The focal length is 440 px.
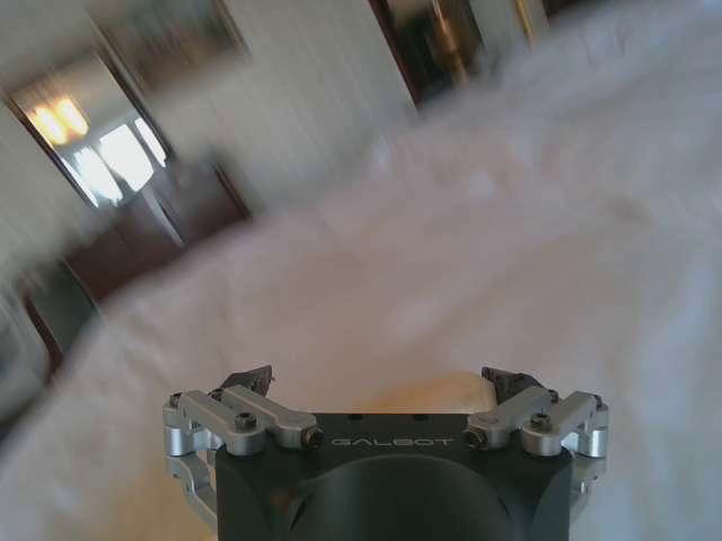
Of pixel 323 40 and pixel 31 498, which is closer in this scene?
pixel 31 498

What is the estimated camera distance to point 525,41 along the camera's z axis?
204.5 cm

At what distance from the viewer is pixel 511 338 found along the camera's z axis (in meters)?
0.425

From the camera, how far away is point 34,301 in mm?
2533

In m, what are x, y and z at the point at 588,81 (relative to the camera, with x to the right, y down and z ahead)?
(0.425, -0.351, 0.800)

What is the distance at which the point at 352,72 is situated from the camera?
3379 millimetres

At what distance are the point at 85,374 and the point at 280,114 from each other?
2706 mm

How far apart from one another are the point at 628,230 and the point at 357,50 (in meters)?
3.329

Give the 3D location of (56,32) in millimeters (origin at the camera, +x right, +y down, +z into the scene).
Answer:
(-1921, -1553, 2814)

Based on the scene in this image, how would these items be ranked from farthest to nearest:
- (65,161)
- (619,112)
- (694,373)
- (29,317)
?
1. (65,161)
2. (29,317)
3. (619,112)
4. (694,373)

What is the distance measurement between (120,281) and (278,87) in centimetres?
177.3

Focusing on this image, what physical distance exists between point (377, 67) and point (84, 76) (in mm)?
2053

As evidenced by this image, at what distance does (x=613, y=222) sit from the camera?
49.6cm

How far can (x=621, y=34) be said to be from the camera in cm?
116.2

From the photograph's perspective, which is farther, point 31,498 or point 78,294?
point 78,294

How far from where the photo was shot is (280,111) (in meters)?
3.314

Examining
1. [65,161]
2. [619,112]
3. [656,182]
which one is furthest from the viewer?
[65,161]

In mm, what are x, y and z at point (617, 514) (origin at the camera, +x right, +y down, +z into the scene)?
(154, 142, 257)

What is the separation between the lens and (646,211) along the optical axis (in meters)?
0.467

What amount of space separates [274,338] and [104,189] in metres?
2.996

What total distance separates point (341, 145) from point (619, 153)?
3116 millimetres

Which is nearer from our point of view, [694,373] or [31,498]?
[694,373]

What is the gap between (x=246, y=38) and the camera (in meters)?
3.129
